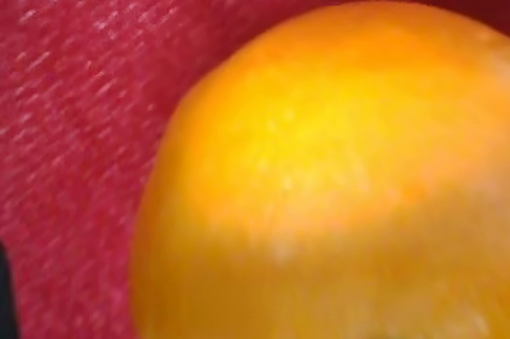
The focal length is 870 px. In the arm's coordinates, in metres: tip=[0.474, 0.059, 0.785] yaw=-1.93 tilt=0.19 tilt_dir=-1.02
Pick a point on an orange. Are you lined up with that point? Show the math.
Orange: at (379, 226)
Where the gripper would land: (372, 292)
Error right in the picture ~ -0.001 m
Error up in the picture ~ 0.016 m
Picture right, in the arm's axes = (cos(yaw), sin(yaw)) = (cos(-1.93), sin(-1.93)) = (-0.352, -0.936)
Picture up, in the arm's axes = (-sin(yaw), cos(yaw)) = (0.936, -0.352)
Move = error right * picture right + error up * picture up = -0.001 * (-0.352, -0.936) + 0.016 * (0.936, -0.352) = (0.015, -0.005) m
New position = tip + move = (0.474, 0.059) + (0.015, -0.005) = (0.489, 0.054) m
Length of the move = sqrt(0.015**2 + (-0.005)**2) = 0.016 m
Lined up (within 0.02 m)? 0.016 < 0.02, so yes
